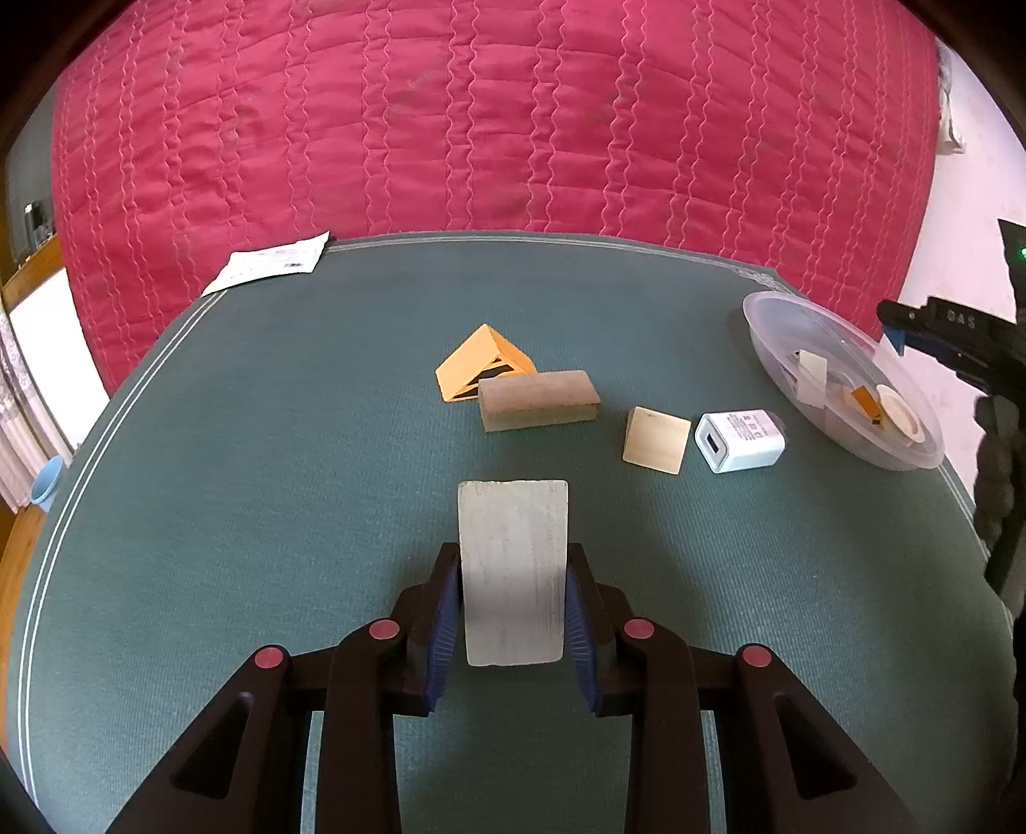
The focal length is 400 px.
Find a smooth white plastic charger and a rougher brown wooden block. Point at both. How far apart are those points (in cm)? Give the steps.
Smooth white plastic charger: at (739, 441), depth: about 17.3 cm
Rougher brown wooden block: at (537, 399), depth: about 19.3 cm
Offset in the image plane: about 10.2 cm
Depth offset = 19.3 - 17.3 = 2.0 cm
Total distance = sqrt(offset in the image plane^2 + depth offset^2) = sqrt(10.2^2 + 2.0^2) = 10.4 cm
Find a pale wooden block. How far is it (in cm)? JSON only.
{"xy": [513, 571], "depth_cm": 10.3}
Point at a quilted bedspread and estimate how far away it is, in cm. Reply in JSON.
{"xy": [481, 116], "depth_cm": 33.5}
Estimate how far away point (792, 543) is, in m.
0.157
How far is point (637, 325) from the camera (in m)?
0.285
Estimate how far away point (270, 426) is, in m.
0.190
